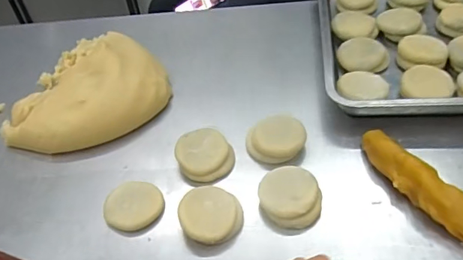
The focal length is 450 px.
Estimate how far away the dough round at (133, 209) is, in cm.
51.8
